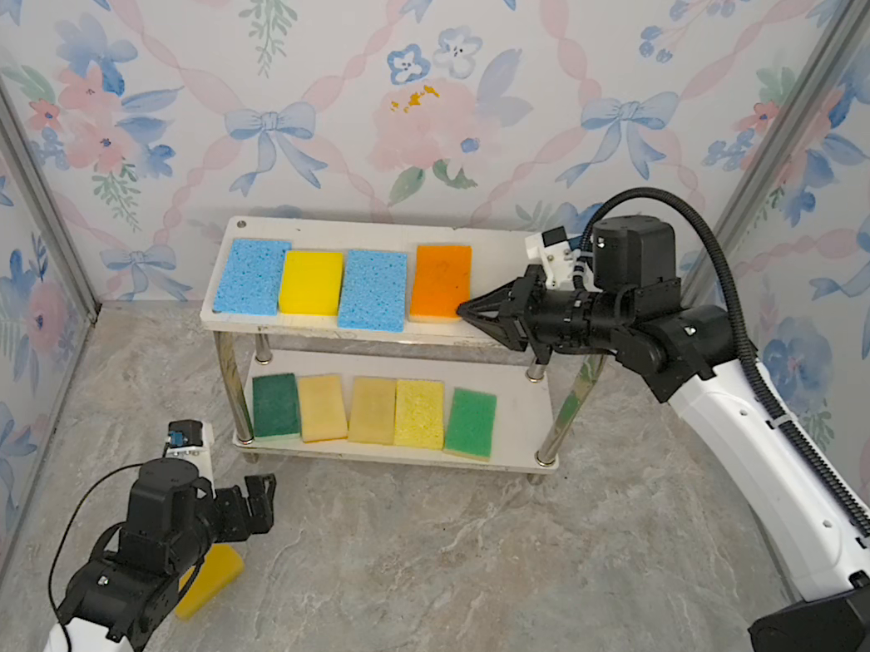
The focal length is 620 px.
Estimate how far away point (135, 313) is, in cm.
122.9
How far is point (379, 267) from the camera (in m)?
0.767
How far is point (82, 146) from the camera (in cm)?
99.9
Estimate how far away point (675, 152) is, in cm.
101.5
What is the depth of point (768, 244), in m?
1.026
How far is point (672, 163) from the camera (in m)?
1.033
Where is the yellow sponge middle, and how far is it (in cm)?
(371, 421), 96.5 cm
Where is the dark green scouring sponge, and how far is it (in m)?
(274, 395), 0.994 m
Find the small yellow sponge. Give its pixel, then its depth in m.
(310, 285), 0.745 m
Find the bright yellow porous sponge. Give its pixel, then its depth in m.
(418, 406), 0.983 m
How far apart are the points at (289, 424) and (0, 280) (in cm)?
50.6
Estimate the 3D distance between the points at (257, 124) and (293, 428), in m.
0.483
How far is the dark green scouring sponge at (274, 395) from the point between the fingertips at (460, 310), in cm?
38.8
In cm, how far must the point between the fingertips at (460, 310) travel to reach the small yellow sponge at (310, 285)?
18.0
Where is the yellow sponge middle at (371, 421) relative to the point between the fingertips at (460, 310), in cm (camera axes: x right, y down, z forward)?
-9.5, 14.8, 24.7
